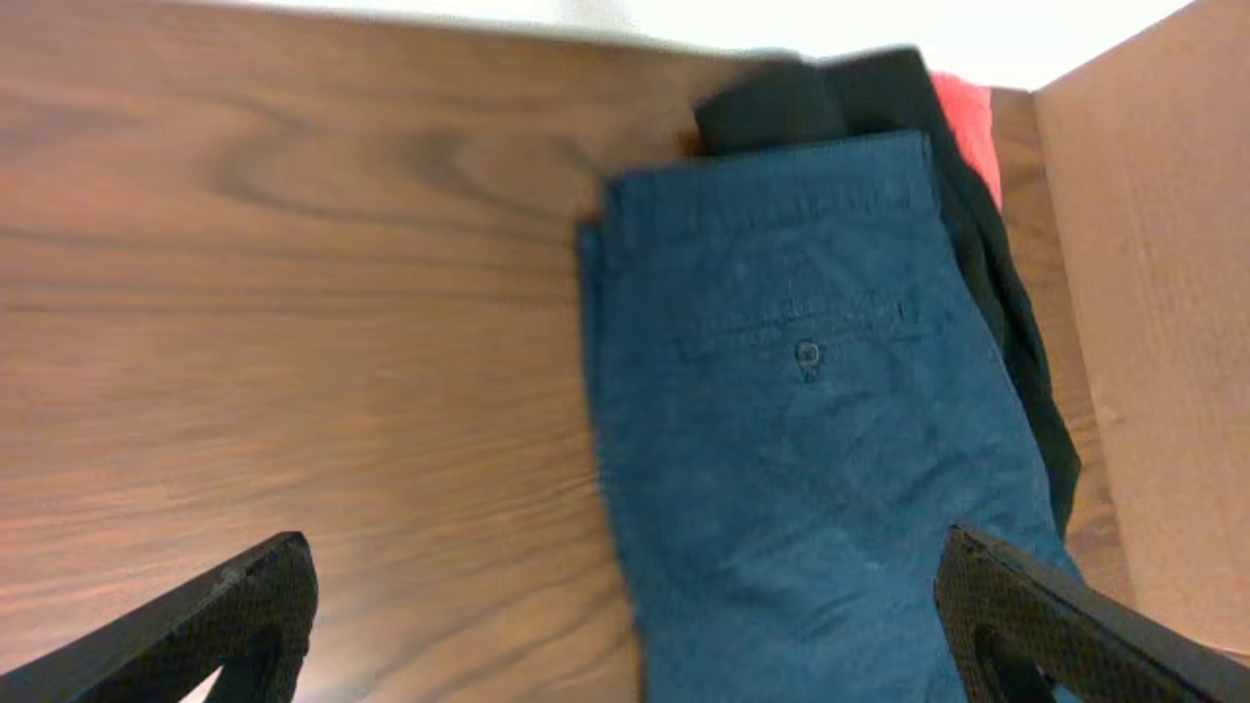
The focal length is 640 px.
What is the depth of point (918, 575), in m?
0.351
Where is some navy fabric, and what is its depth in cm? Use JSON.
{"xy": [809, 416], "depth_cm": 34.5}
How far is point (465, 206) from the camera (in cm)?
31.9
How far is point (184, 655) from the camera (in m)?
0.071
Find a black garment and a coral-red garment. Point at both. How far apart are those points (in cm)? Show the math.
Black garment: at (862, 96), depth ≈ 37.8 cm
Coral-red garment: at (965, 98), depth ≈ 41.5 cm
Gap in the image plane ≈ 8.4 cm
Depth gap = 41.5 − 37.8 = 3.7 cm
Total distance = √(gap in the image plane² + depth gap²) = √(8.4² + 3.7²) = 9.2 cm
